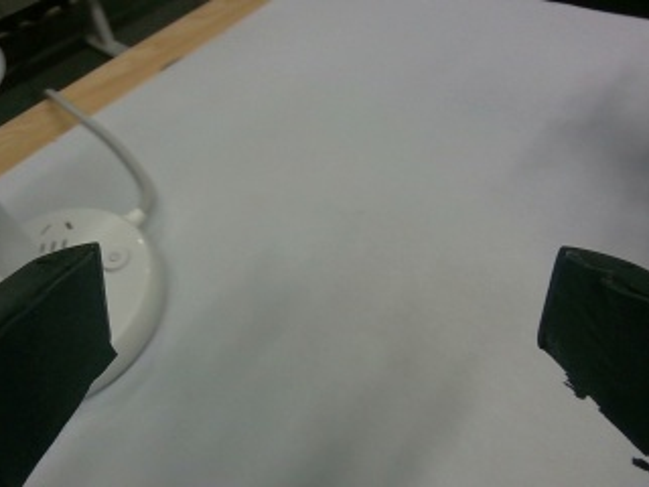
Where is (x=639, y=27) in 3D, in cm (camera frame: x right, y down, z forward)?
(26.8, -18.5, 40.3)

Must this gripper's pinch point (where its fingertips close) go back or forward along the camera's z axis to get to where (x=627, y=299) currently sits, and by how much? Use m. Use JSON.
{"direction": "back", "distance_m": 0.041}

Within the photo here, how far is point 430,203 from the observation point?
0.290m

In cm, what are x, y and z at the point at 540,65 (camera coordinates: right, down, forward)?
(17.6, -14.5, 37.7)

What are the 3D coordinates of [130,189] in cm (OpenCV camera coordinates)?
(-13.9, -3.9, 30.4)

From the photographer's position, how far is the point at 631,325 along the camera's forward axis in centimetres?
7.3

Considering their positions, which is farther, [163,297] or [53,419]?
[163,297]

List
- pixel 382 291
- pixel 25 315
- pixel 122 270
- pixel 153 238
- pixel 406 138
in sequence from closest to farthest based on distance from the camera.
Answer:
1. pixel 25 315
2. pixel 122 270
3. pixel 382 291
4. pixel 153 238
5. pixel 406 138

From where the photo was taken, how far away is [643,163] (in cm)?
30.6

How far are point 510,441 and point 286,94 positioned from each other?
29.1 cm

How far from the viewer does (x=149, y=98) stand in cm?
36.9

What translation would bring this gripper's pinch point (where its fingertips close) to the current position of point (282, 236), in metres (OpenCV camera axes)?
(-0.025, -0.012, 0.162)

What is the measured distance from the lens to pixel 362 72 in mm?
381

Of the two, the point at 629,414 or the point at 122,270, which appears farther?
the point at 122,270

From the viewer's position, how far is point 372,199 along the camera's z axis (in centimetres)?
29.3

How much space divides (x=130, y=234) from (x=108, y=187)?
3.37 inches

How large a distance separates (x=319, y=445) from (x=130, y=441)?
90mm

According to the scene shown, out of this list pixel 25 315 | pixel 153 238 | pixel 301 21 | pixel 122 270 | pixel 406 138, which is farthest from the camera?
pixel 301 21

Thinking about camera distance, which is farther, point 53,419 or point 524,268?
point 524,268

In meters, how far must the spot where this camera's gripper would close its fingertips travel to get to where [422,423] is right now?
0.130

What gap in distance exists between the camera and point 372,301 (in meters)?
0.248

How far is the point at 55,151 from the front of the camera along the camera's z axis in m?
0.331

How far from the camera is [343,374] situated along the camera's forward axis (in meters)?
0.223

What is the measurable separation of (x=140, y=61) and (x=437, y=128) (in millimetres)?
286

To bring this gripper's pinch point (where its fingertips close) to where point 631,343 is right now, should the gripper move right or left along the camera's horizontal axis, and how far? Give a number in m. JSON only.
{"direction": "right", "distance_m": 0.049}

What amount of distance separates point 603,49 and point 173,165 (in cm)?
36.4
